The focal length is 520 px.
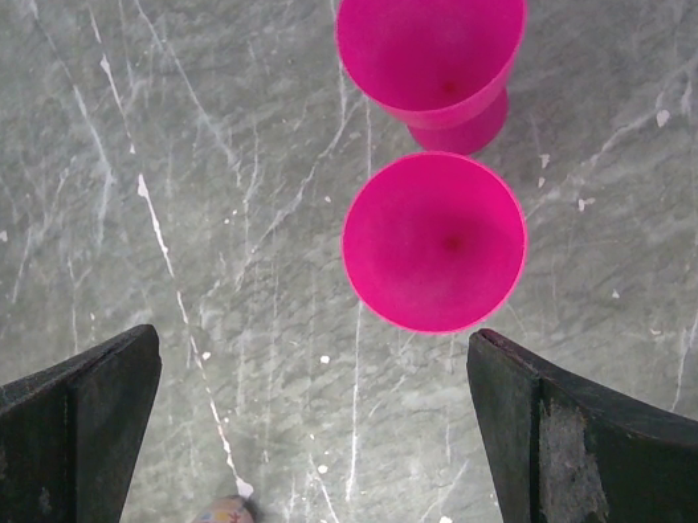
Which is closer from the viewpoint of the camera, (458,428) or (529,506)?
(529,506)

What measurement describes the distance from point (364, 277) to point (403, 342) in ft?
0.54

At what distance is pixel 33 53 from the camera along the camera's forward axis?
498mm

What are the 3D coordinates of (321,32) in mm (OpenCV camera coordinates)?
(-22, -183, 418)

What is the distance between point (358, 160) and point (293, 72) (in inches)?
3.63

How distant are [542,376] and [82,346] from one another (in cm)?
49.7

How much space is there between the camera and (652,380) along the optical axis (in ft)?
1.19

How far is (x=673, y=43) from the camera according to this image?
353 millimetres

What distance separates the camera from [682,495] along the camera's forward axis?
2.48 inches

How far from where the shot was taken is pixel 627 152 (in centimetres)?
36.3

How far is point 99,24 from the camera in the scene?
476 millimetres

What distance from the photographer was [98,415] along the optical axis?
10.5cm

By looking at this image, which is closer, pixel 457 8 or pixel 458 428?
pixel 457 8

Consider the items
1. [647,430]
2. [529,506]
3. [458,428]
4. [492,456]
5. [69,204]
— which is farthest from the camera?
[69,204]

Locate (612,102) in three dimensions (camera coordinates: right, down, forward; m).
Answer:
(0.181, -0.109, 0.364)

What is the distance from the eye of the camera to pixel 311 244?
0.43 m

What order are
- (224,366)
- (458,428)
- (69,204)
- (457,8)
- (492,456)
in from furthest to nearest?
(69,204), (224,366), (458,428), (457,8), (492,456)

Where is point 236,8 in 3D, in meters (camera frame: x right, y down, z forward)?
(-0.095, -0.212, 0.438)

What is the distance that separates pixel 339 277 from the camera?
423mm

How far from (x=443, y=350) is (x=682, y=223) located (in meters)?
0.18

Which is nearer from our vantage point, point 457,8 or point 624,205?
point 457,8

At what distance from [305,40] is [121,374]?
14.47 inches

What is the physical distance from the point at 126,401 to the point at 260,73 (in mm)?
368
